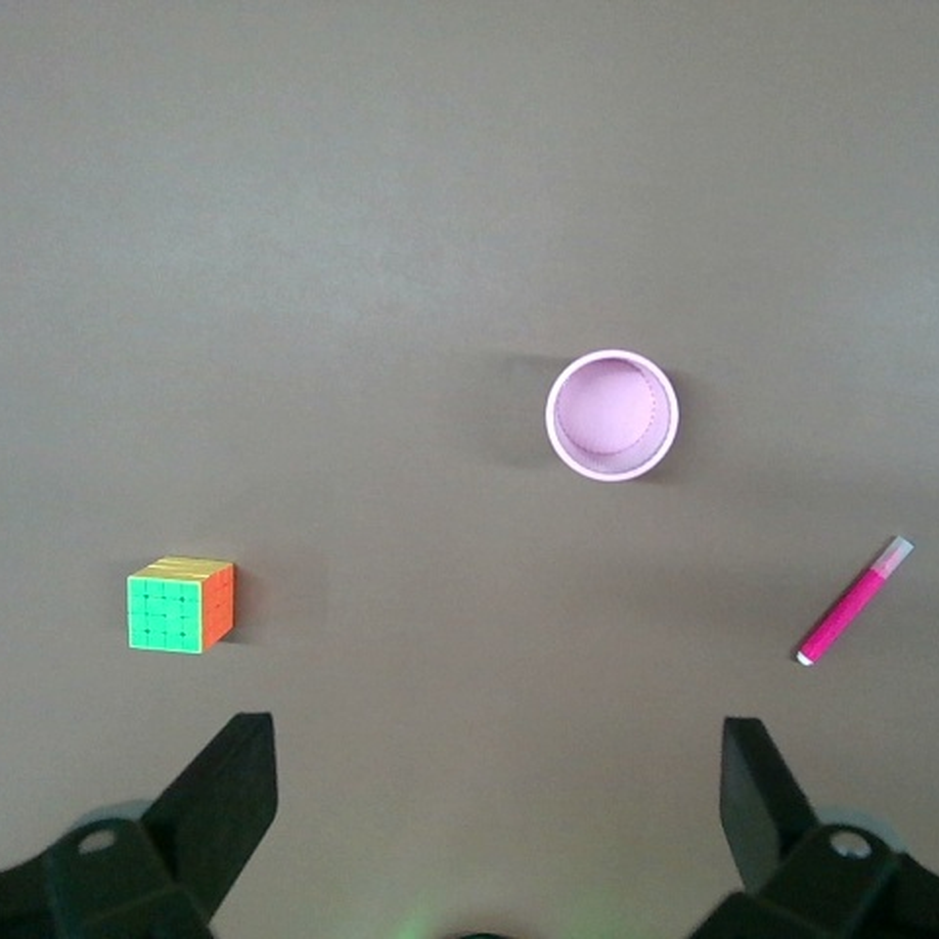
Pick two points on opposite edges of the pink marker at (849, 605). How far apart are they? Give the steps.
Real size: about 13.5 cm
Edges: (801, 662), (907, 539)
Size in pixels = sqrt((907 - 801)^2 + (662 - 539)^2) = 162 px
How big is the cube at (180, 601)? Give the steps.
Real size: about 7.8 cm
Edges: (180, 558), (180, 652)
Size in pixels = 652 - 558 = 94 px
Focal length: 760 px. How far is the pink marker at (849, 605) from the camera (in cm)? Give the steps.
Depth = focal length * real size / size in pixels = 760 * 13.5 / 162 = 63.3 cm
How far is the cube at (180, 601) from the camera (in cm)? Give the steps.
Depth = focal length * real size / size in pixels = 760 * 7.8 / 94 = 63.1 cm
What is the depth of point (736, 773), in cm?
14.2
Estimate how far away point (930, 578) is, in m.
0.631
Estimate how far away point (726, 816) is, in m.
0.150
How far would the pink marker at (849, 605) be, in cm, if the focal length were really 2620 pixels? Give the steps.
Depth = focal length * real size / size in pixels = 2620 * 13.5 / 162 = 218.3 cm
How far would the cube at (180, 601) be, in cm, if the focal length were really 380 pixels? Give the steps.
Depth = focal length * real size / size in pixels = 380 * 7.8 / 94 = 31.5 cm
